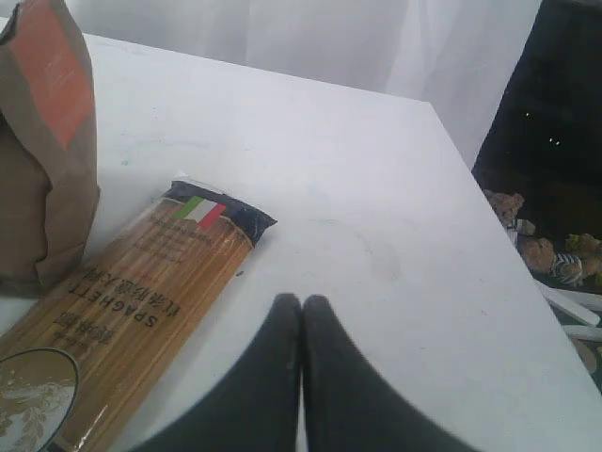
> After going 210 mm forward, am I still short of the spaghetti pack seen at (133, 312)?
no
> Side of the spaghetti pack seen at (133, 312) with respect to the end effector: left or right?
left
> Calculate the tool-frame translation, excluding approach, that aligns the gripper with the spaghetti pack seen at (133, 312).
left: 94 mm, then down: 80 mm
